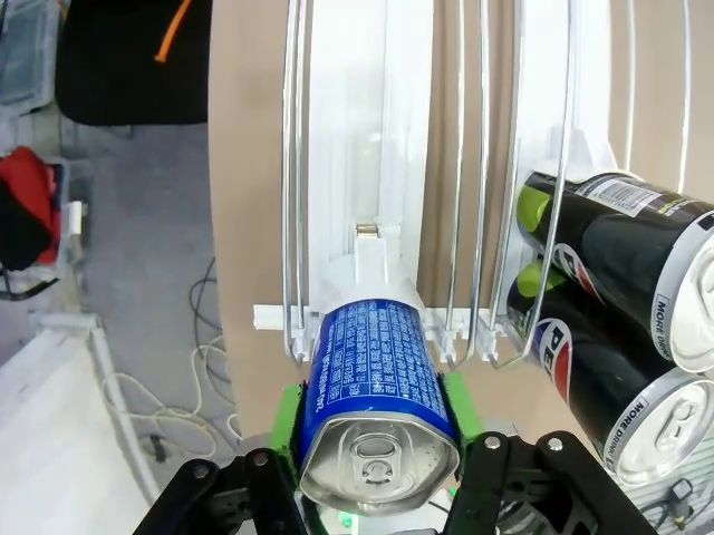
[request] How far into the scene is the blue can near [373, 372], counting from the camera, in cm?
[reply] roughly 12.5 cm
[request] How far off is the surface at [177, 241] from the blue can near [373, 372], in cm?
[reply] roughly 122.7 cm
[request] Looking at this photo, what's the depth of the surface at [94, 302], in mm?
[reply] roughly 1252 mm
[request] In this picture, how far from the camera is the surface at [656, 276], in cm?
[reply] roughly 10.3 cm
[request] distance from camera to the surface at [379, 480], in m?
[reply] roughly 0.120 m
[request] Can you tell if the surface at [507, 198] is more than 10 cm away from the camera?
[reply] yes
